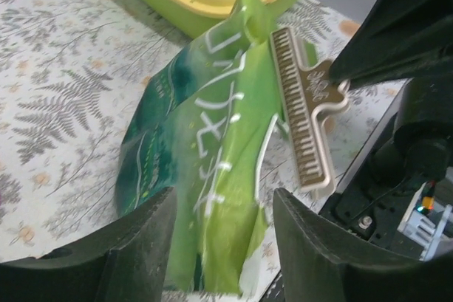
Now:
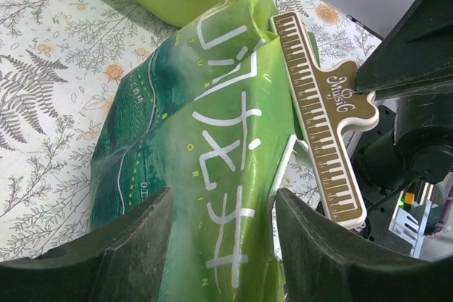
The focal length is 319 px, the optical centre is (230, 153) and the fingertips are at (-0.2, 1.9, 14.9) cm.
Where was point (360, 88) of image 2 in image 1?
[332, 79]
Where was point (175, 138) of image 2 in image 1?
[181, 119]
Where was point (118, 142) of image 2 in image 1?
[143, 129]
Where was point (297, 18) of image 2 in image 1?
[290, 31]
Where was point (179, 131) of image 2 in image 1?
[184, 114]
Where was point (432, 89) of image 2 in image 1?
[398, 76]
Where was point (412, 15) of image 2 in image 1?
[375, 13]
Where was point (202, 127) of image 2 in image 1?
[200, 110]
